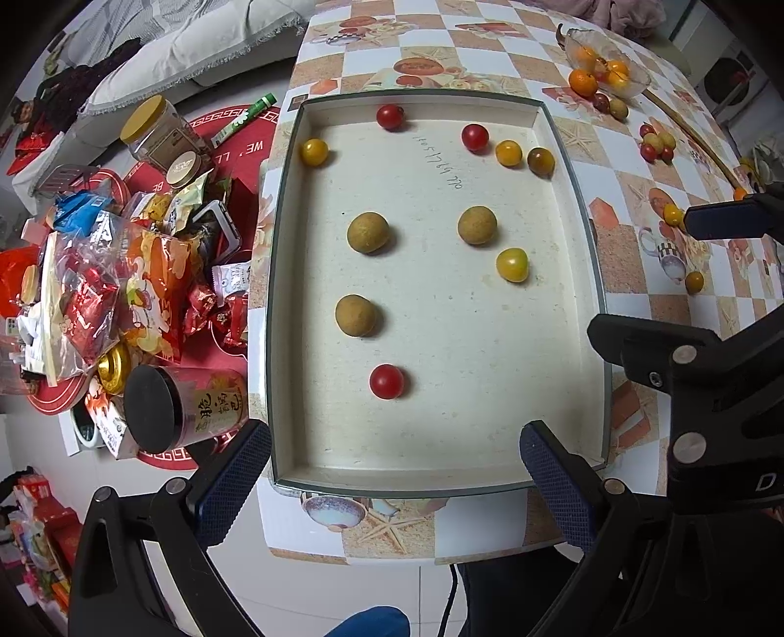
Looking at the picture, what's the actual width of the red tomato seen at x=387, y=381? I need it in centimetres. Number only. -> 2.0
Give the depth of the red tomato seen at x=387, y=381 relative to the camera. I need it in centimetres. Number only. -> 17.2
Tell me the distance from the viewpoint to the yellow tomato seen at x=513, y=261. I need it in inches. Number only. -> 7.0
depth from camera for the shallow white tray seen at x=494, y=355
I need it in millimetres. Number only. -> 189
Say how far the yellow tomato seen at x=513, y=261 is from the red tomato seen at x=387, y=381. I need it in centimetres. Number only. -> 10.7
